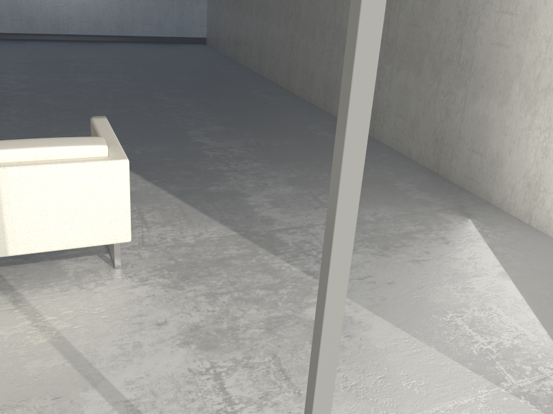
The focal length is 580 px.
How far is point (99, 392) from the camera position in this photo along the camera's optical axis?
216 cm

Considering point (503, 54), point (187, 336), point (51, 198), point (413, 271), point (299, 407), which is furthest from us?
point (503, 54)

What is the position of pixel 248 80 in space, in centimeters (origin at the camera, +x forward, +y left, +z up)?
(759, 37, 167)

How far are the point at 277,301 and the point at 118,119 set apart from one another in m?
3.31

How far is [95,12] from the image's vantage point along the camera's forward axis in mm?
9330

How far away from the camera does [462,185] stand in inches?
174

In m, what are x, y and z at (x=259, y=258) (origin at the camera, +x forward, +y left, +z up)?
(3.17, 0.09, -0.28)

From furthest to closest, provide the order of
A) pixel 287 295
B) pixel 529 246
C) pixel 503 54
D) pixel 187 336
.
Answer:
pixel 503 54 → pixel 529 246 → pixel 287 295 → pixel 187 336

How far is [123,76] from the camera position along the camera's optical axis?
7.23 meters

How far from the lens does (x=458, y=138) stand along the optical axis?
4.40 metres

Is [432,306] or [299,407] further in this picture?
[432,306]

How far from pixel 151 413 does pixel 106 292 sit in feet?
2.74

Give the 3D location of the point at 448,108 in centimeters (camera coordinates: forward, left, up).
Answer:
(448, -135, 77)

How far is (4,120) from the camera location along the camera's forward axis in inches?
203

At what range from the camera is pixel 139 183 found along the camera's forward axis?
4038mm

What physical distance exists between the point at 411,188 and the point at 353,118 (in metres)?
3.41

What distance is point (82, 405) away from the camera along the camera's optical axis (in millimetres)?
2096

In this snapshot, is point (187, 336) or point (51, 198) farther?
point (51, 198)

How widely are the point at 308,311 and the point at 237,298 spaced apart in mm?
347

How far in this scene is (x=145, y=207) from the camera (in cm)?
368

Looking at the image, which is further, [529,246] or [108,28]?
[108,28]

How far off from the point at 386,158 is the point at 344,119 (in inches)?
157

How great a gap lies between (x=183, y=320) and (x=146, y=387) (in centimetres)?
45
